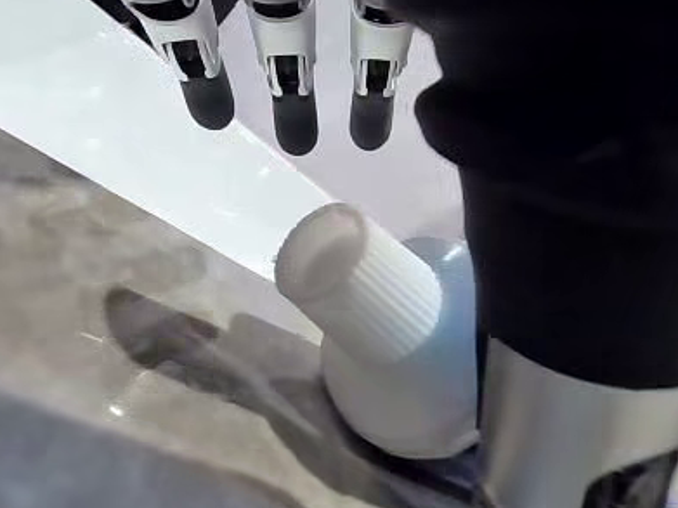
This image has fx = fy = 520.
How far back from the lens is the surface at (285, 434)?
around 105 millimetres
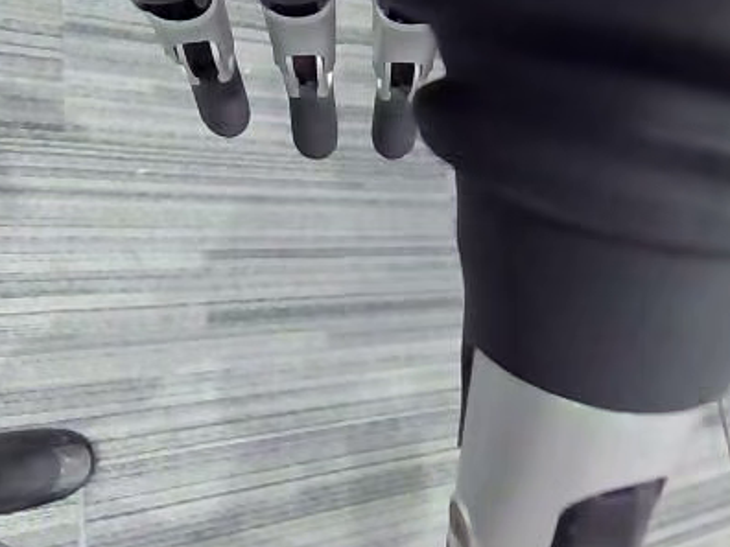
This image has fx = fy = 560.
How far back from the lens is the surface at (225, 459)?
around 586 millimetres
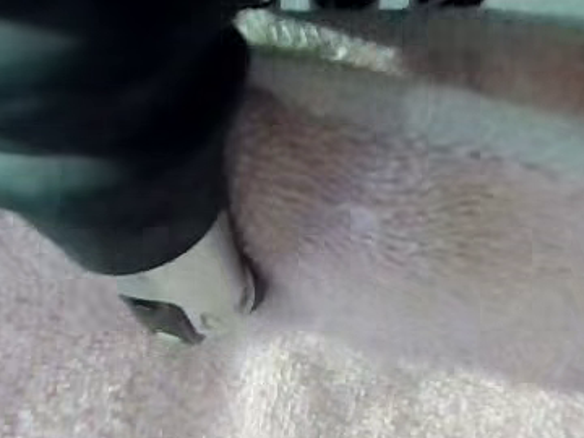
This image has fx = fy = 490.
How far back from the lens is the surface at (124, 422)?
around 118 millimetres
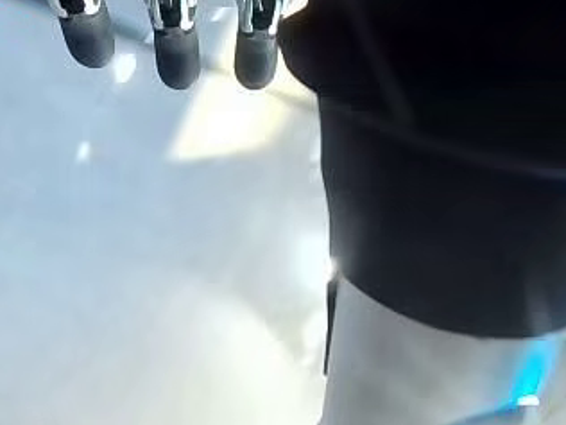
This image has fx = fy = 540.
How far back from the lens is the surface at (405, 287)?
around 76 millimetres
